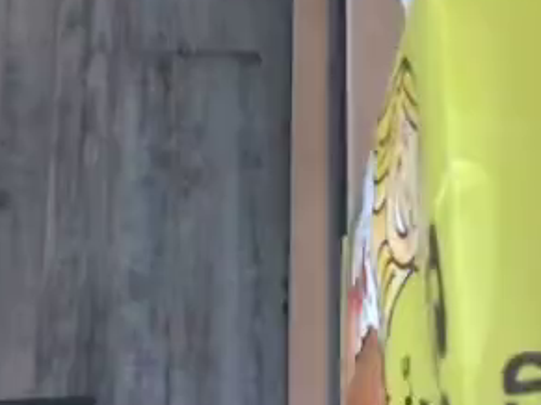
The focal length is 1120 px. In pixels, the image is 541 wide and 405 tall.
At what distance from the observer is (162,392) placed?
3.329ft

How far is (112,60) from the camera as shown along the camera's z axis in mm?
1128

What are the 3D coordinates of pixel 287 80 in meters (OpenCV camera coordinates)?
(0.017, -0.121, 1.126)

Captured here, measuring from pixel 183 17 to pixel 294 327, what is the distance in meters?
0.361

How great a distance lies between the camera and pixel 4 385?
1.016m

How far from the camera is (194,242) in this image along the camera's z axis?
1.065m

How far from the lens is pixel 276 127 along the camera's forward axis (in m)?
1.108

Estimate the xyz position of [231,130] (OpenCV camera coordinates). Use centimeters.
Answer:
(-3.8, -7.0, 110.5)

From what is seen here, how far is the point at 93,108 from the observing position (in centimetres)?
110.9

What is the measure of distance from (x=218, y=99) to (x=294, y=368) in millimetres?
302

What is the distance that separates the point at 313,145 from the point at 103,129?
21.6 centimetres

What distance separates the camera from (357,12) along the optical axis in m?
0.326

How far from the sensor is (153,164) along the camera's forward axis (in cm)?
109.1

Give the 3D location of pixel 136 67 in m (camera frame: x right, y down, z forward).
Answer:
(-0.132, -0.133, 1.125)

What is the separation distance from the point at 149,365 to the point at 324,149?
0.254 m

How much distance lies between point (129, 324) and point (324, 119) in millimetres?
261

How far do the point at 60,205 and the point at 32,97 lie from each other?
0.116 metres

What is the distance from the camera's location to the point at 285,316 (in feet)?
3.418
